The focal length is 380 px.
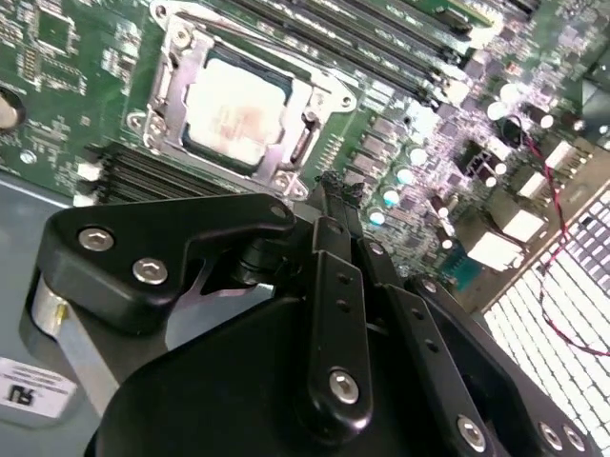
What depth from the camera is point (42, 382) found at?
5.63 inches

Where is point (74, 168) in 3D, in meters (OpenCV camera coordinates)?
(-0.130, -0.033, 0.213)

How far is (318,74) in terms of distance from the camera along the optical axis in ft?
0.587

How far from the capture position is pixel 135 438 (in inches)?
1.93

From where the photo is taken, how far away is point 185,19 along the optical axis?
0.550 feet

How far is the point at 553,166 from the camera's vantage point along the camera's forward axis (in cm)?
18.4

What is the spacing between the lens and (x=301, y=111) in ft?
0.606

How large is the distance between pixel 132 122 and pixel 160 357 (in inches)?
6.66

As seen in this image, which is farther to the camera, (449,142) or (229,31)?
(449,142)

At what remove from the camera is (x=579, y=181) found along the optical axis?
179 millimetres

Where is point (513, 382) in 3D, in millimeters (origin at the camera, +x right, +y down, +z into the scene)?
(49, 37, 88)

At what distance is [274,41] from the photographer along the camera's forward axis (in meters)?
0.172

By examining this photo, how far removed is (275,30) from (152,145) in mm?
86

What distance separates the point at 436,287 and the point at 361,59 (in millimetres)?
112

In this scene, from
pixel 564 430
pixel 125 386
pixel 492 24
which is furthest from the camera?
pixel 492 24

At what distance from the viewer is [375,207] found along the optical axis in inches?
8.50

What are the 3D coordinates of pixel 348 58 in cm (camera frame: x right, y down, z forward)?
(2.1, -7.8, 17.5)

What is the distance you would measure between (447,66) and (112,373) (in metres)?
0.173

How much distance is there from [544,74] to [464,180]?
0.061 meters

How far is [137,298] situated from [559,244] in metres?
0.185

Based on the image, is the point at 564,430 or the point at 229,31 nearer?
the point at 564,430

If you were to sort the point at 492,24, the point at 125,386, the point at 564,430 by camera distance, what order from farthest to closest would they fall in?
the point at 492,24
the point at 564,430
the point at 125,386

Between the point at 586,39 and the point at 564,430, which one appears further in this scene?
the point at 586,39
